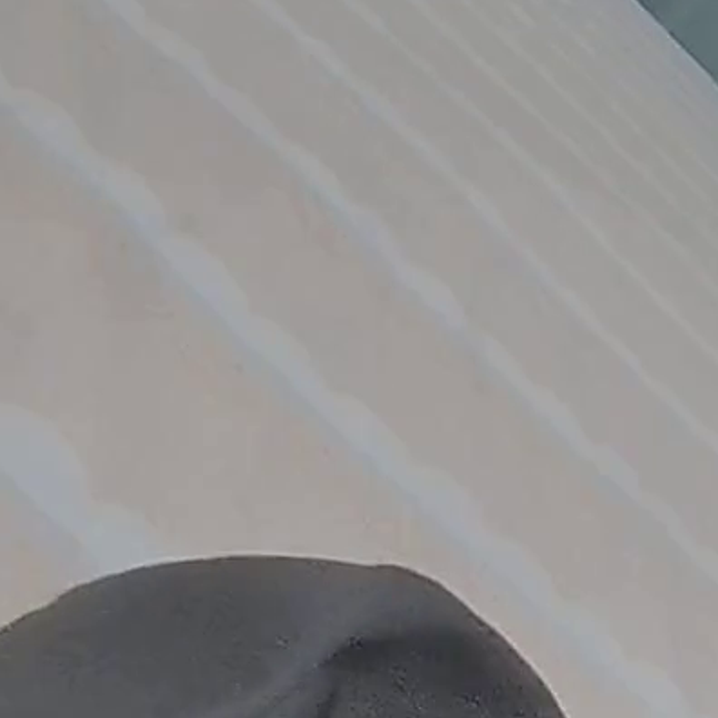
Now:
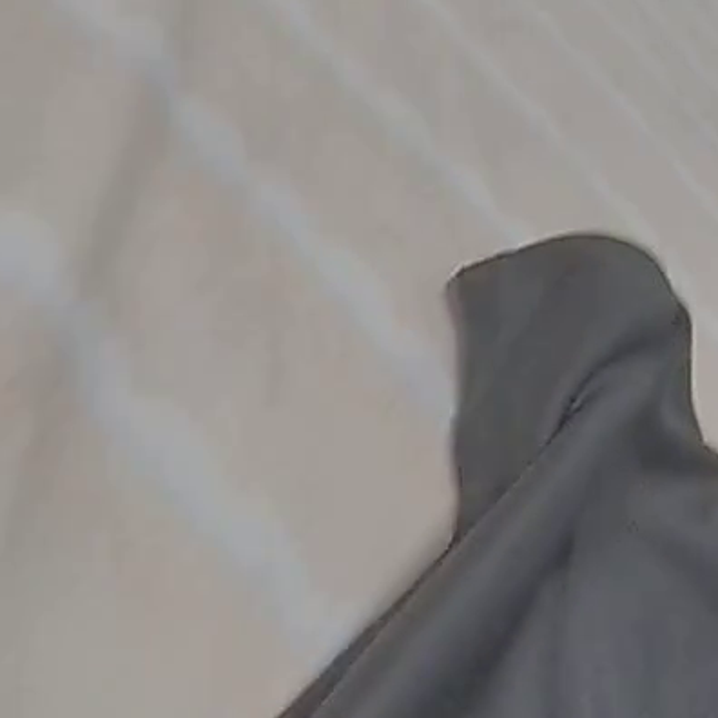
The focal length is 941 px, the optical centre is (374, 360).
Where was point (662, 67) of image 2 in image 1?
[381, 12]
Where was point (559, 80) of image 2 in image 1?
[227, 15]
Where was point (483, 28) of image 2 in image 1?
out of view
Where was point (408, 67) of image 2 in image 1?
out of view
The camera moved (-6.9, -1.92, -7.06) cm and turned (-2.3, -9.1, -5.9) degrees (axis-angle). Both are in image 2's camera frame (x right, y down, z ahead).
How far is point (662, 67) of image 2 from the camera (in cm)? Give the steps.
Match in image 1: (381, 12)
Lens distortion: too large to triangulate
Depth ≈ 49.4 cm
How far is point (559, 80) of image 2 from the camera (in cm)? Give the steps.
Match in image 1: (227, 15)
Lens distortion: too large to triangulate
Depth ≈ 40.2 cm
